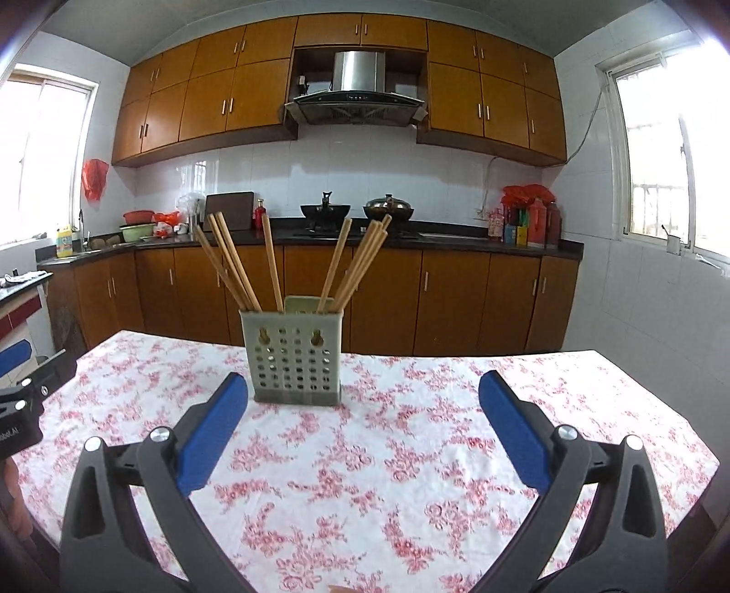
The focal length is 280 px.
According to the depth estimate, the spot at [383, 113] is 5.1 feet from the camera.
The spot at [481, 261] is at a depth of 4.9 feet.
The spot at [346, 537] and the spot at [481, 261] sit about 5.0 feet from each other.
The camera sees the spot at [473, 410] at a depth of 1.2 feet.
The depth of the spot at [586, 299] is 4.7 feet.
